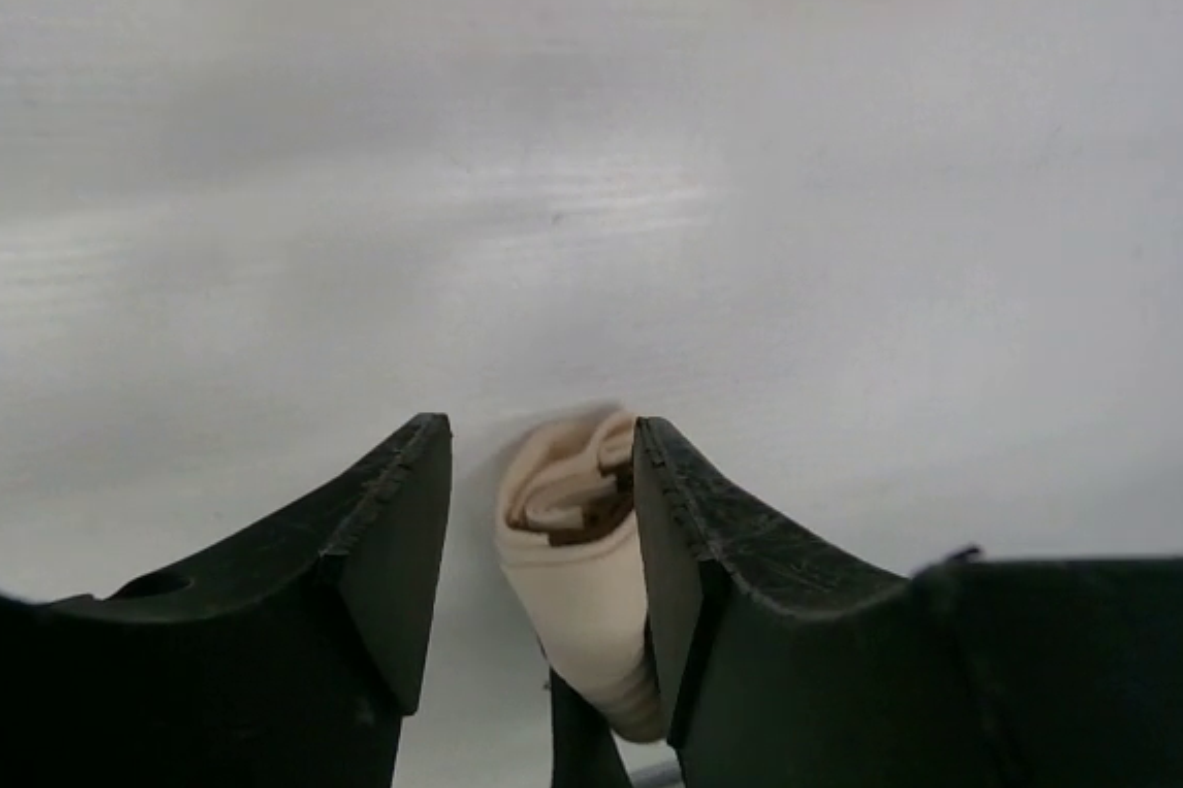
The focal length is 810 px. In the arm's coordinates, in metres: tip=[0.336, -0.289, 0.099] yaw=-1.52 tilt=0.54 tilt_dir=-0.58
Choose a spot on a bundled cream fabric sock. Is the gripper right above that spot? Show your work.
Bundled cream fabric sock: pixel (568, 531)
Going straight down, the gripper lands at: (447, 271)
Gap right in the image ~ 0.029 m
Gap up in the image ~ -0.087 m
Image right, in the arm's axes = (cos(yaw), sin(yaw)) = (cos(-1.52), sin(-1.52)) = (0.051, -0.999)
Image up, in the arm's axes = (-sin(yaw), cos(yaw)) = (0.999, 0.051)
Move = gap right * image right + gap up * image up = 0.029 * (0.051, -0.999) + (-0.087) * (0.999, 0.051) = (-0.085, -0.033) m
Target = tip + move = (0.336, -0.289) + (-0.085, -0.033) = (0.251, -0.322) m
Distance to move = sqrt((-0.085)**2 + (-0.033)**2) = 0.091 m
Lined up (within 0.02 m)? 0.091 >= 0.02, so no
